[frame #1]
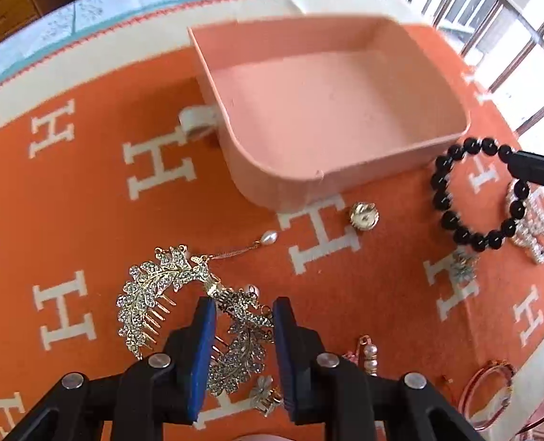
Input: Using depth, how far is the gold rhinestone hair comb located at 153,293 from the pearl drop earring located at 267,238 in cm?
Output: approx 7.3 cm
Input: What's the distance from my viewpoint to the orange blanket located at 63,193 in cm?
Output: I'd say 16.4 cm.
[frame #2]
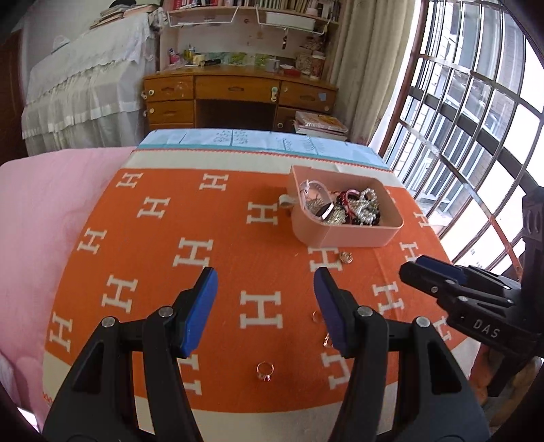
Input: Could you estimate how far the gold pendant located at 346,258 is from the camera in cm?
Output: Looks like 26.8 cm.
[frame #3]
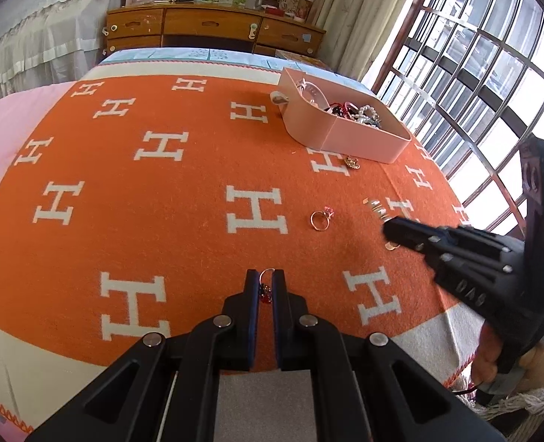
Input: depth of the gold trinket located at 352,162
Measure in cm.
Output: That's 24.4 cm.
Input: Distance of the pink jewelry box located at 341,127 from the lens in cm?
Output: That's 22.1 cm.
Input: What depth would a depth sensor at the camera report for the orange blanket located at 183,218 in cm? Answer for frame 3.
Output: 15.5 cm or so.
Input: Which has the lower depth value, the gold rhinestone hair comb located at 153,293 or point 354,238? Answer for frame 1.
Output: The gold rhinestone hair comb located at 153,293 is the nearer one.
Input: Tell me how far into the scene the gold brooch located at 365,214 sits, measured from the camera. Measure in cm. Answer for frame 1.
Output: The camera is 17.8 cm from the gold brooch located at 365,214.
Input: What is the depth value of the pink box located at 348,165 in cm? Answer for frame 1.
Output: That's 13.9 cm.
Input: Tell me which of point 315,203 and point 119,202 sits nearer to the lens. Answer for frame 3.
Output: Point 119,202 is closer.
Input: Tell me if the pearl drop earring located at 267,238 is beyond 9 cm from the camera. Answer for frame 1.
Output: yes
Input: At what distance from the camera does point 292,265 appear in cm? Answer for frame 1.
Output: The depth is 16.9 cm.
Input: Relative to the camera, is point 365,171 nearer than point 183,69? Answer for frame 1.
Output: yes
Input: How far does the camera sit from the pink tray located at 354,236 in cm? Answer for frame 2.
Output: 26.6 cm, roughly.
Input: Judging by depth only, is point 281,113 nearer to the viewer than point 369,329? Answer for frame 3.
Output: no
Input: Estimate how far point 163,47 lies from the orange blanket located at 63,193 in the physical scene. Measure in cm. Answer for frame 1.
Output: Just about 15.2 cm.
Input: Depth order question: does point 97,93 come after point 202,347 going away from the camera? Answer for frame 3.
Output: yes
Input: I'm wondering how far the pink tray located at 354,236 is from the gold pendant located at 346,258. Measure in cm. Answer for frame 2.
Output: My estimate is 3.1 cm.
